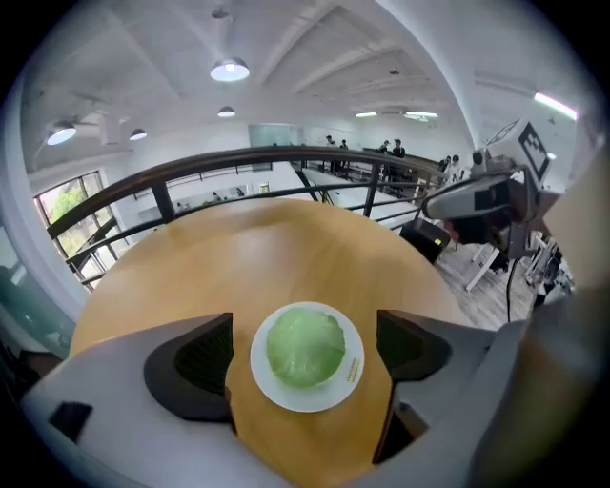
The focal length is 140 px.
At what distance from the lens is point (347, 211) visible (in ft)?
1.839

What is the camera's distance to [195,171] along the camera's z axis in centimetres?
48.8

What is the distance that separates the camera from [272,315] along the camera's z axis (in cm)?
20.2

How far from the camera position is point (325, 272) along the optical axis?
30.4 centimetres

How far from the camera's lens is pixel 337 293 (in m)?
0.260

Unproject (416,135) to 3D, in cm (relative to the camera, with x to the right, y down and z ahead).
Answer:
(443.1, -426.8, 405.7)

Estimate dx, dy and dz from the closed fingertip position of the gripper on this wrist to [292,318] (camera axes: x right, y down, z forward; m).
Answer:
(-0.026, 0.055, 0.080)

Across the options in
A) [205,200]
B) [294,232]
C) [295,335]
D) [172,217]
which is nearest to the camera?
[295,335]

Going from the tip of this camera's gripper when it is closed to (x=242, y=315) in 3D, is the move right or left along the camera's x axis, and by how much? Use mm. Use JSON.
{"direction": "left", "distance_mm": 112}

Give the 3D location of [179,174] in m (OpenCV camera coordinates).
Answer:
(-0.528, -0.289, 0.461)

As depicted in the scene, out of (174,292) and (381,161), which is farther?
(381,161)

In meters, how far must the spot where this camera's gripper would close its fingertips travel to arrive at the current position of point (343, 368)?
0.102

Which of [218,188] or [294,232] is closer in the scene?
[294,232]

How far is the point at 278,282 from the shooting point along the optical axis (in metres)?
0.279

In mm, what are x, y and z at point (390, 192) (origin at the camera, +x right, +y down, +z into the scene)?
(2256, -1341, 3346)

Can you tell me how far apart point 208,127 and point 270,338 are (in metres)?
6.449

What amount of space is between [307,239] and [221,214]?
0.376 metres

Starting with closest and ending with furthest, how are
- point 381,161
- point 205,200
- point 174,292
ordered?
point 174,292
point 381,161
point 205,200

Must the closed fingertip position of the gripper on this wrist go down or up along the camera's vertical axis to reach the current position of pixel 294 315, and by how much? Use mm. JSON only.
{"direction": "down", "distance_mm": 51}

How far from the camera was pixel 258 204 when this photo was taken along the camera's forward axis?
23.71 inches

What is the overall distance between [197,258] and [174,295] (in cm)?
11.5

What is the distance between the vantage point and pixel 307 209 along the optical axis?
567mm

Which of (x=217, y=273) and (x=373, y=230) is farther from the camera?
(x=373, y=230)

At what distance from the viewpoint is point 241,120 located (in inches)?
159.72

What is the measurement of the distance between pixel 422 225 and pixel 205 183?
6487 millimetres

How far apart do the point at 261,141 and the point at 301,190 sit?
18.502 ft

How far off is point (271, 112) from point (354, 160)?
18.861 feet
